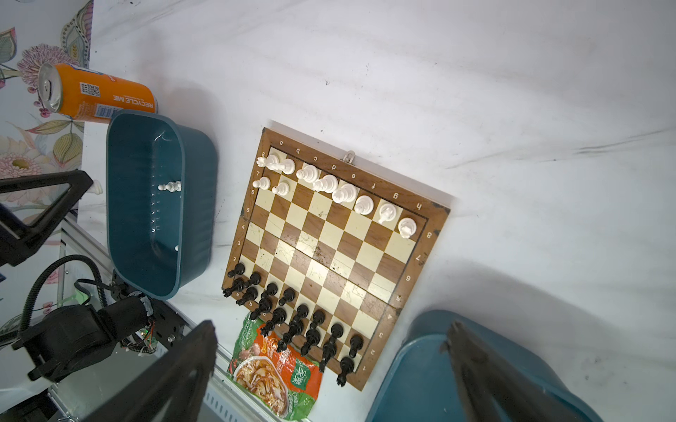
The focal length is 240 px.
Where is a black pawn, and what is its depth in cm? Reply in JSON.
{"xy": [346, 362], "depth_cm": 29.1}
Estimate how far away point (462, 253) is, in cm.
25.0
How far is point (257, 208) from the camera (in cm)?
32.3
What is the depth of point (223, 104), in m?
0.34
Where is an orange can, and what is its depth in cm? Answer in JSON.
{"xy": [85, 94], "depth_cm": 30.5}
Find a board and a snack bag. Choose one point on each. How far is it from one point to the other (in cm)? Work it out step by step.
Board: at (315, 248), depth ≈ 29.7 cm
Snack bag: at (280, 377), depth ≈ 34.5 cm
Difference in the image plane ≈ 19.4 cm
Depth difference = 34.5 − 29.7 = 4.8 cm
Distance = √(difference in the image plane² + depth difference²) = √(19.4² + 4.8²) = 20.0 cm
